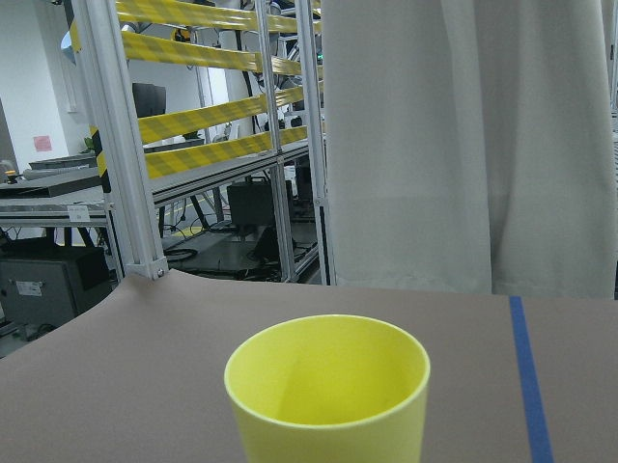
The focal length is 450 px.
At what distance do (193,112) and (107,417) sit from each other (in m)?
1.543

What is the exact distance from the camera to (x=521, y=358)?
12.38 inches

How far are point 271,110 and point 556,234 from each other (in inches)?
65.42

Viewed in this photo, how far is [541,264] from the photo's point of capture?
909 mm

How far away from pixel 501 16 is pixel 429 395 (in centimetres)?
78.4

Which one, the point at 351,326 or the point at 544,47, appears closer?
the point at 351,326

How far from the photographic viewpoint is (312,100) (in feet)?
3.326

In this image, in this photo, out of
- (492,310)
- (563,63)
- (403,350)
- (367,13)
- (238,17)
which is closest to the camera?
(403,350)

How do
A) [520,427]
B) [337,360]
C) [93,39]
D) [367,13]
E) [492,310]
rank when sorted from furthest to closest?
[367,13] → [93,39] → [492,310] → [520,427] → [337,360]

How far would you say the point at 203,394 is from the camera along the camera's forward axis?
0.313 meters

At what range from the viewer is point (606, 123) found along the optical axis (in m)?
0.774

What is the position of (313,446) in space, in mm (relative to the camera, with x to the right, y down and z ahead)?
(1, 65, 136)

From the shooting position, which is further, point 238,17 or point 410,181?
point 238,17

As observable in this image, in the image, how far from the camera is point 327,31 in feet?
2.987

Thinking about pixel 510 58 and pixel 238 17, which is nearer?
pixel 510 58

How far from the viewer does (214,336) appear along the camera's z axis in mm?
392

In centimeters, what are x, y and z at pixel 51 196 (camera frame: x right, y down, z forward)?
(-90.5, -13.1, 157.4)

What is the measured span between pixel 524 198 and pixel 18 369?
33.86 inches

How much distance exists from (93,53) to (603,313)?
51.7 centimetres

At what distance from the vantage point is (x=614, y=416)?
25.1 cm

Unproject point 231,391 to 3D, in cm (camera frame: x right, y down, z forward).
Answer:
(-2.7, 5.4, 15.3)

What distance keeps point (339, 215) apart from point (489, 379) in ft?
2.409

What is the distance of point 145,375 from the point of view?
34.5cm
